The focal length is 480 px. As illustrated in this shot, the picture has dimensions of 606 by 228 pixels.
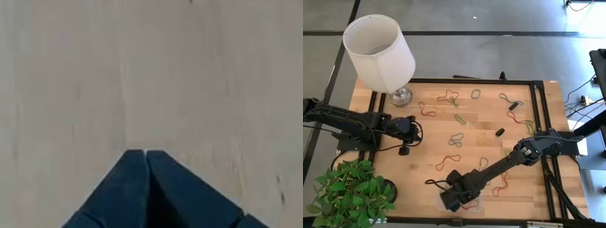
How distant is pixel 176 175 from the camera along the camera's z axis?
0.094 meters

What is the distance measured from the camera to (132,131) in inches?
8.00

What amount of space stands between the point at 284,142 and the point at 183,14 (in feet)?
0.235

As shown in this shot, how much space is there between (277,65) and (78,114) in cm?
8.9

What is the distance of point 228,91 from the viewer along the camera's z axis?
0.696 ft

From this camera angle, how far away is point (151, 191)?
88 mm

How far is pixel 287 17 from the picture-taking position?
0.741 feet

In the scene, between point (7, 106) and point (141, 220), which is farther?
point (7, 106)

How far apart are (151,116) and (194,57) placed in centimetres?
3.4

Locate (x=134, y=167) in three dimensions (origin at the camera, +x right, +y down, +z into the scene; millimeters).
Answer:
(-4, 11, 96)

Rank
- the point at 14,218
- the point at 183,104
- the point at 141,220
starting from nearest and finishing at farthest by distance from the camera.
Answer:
the point at 141,220, the point at 14,218, the point at 183,104

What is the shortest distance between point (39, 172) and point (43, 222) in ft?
0.067

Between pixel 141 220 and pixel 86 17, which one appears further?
pixel 86 17

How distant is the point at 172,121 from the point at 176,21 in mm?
48

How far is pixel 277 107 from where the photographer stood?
0.693 feet

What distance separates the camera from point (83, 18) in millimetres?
219

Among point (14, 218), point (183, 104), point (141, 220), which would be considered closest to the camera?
point (141, 220)

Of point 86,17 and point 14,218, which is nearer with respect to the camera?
point 14,218

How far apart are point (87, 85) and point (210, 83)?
0.053 m

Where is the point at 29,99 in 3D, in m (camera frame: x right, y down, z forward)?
(-0.054, -0.006, 0.204)

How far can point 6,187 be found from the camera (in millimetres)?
192

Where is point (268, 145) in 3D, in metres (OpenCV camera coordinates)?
(0.047, 0.013, 0.206)

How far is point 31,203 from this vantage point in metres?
0.190
